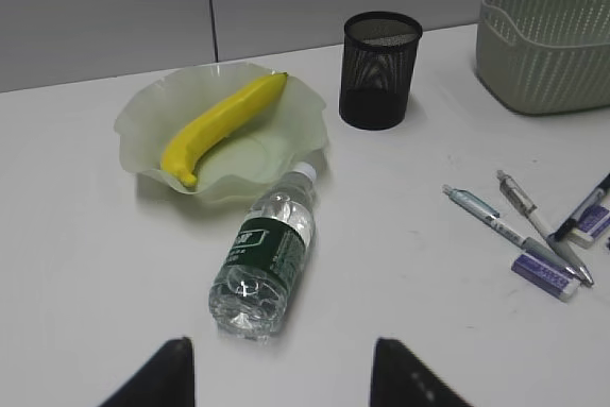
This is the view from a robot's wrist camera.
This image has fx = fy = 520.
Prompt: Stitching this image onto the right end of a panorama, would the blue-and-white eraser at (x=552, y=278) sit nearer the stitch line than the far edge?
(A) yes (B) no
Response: (B)

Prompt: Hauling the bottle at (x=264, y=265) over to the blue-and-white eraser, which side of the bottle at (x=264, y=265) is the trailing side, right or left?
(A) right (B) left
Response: (B)

